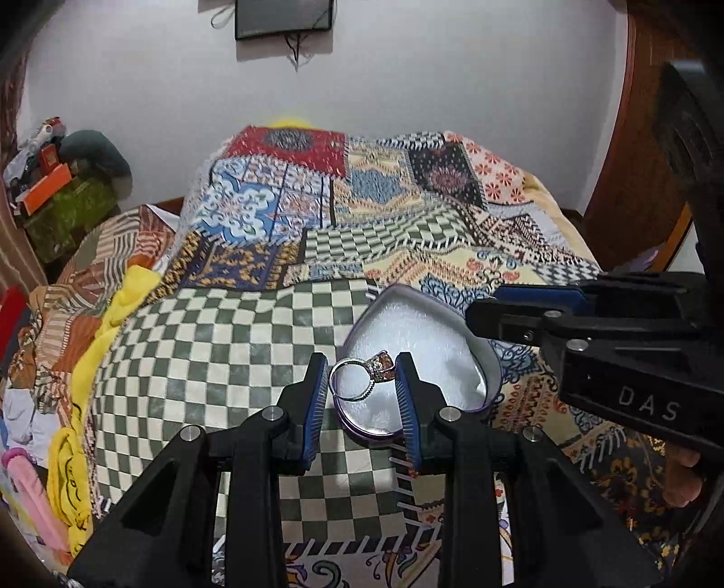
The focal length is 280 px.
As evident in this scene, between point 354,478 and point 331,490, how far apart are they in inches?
0.61

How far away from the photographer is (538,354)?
167mm

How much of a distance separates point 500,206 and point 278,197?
17.02 inches

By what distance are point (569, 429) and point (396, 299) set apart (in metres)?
0.15

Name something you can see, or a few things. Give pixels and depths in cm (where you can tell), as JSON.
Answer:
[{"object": "silver stone ring", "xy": [360, 379]}, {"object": "heart box", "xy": [426, 330], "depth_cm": 18.1}]

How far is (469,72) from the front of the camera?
3.153 ft

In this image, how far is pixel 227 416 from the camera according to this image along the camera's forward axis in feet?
0.49

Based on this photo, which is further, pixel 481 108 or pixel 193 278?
pixel 481 108

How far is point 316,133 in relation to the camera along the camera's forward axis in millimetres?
557

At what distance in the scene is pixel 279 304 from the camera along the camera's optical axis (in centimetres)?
20.4

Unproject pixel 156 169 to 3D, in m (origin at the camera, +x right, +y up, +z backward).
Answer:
(-1.060, 0.627, -1.035)

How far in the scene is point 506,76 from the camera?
96.3 centimetres

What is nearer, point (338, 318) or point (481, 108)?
point (338, 318)

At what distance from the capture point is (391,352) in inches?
6.78

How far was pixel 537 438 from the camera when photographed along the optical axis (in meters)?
0.06

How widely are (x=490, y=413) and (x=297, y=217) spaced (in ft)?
1.12

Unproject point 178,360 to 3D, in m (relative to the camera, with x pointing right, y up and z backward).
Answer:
(-0.127, -0.048, -0.158)

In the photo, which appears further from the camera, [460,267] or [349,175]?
[349,175]
